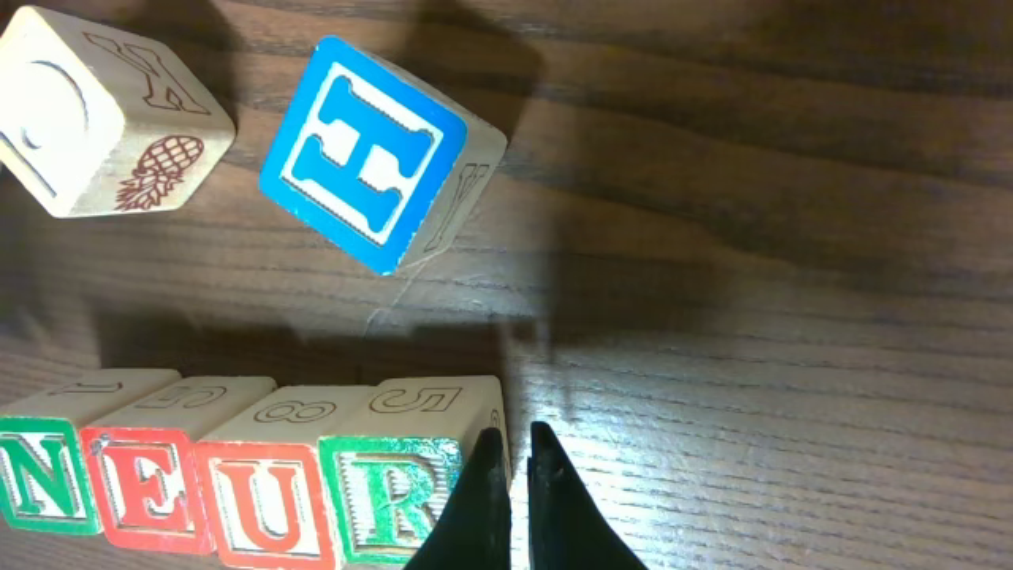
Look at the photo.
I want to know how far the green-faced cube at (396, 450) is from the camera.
9.5 cm

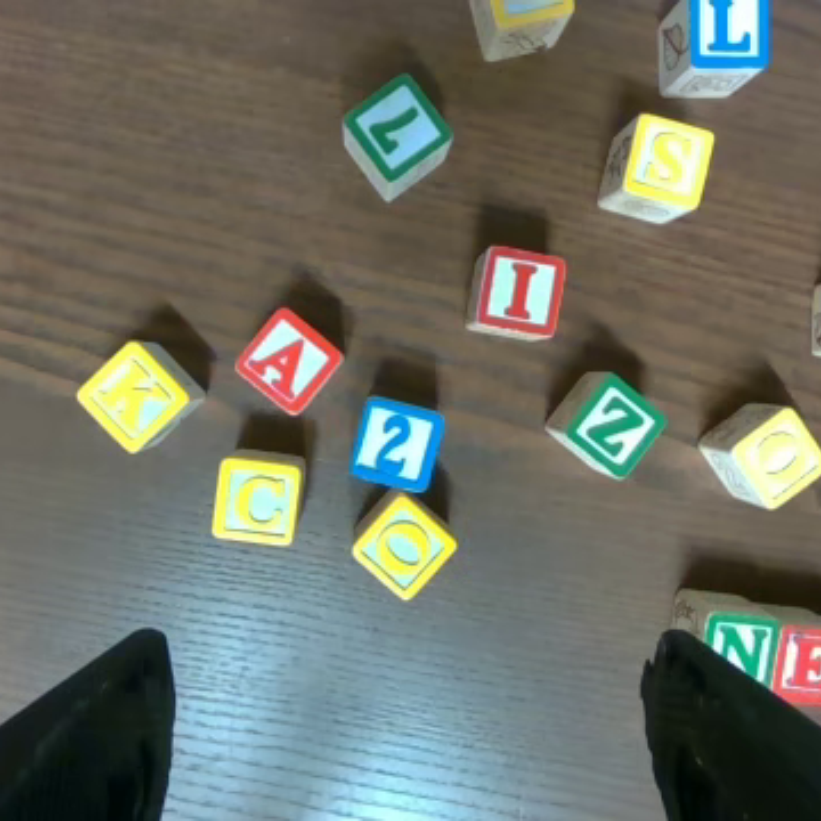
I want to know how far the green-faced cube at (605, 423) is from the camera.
27.8 cm

